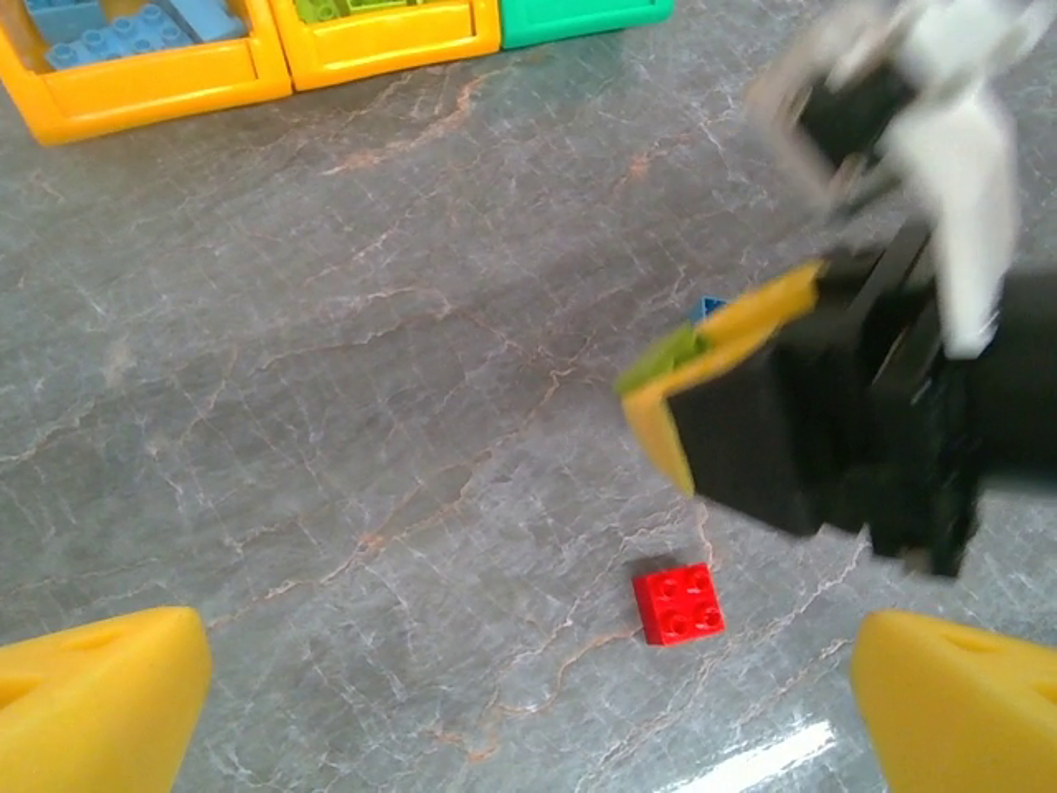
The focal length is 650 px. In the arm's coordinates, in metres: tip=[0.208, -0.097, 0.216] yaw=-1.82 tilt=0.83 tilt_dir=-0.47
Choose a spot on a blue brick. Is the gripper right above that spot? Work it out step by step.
Blue brick: pixel (210, 28)
Going straight down, the gripper lands at: (422, 638)
Offset right in the picture ≈ -0.124 m
Offset up in the picture ≈ 0.289 m
Picture right, in the arm's axes = (cos(yaw), sin(yaw)) = (cos(-1.82), sin(-1.82)) = (-0.247, -0.969)
Picture up, in the arm's axes = (-sin(yaw), cos(yaw)) = (0.969, -0.247)
Move = offset right × picture right + offset up × picture up = -0.124 × (-0.247, -0.969) + 0.289 × (0.969, -0.247) = (0.311, 0.049) m
Target = tip + move = (0.208, -0.097) + (0.311, 0.049) = (0.519, -0.048) m
Length of the move = √(0.311² + 0.049²) = 0.315 m
Lined up (within 0.02 m)? 0.315 ≥ 0.02, so no
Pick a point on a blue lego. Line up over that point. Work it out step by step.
Blue lego: pixel (149, 32)
Going straight down, the gripper lands at: (422, 638)
Offset right in the picture ≈ -0.157 m
Offset up in the picture ≈ 0.294 m
Picture right, in the arm's axes = (cos(yaw), sin(yaw)) = (cos(-1.82), sin(-1.82)) = (-0.247, -0.969)
Picture up, in the arm's axes = (-sin(yaw), cos(yaw)) = (0.969, -0.247)
Move = offset right × picture right + offset up × picture up = -0.157 × (-0.247, -0.969) + 0.294 × (0.969, -0.247) = (0.324, 0.080) m
Target = tip + move = (0.208, -0.097) + (0.324, 0.080) = (0.532, -0.017) m
Length of the move = √(0.324² + 0.080²) = 0.334 m
Already lined up (within 0.02 m)? 0.334 ≥ 0.02, so no
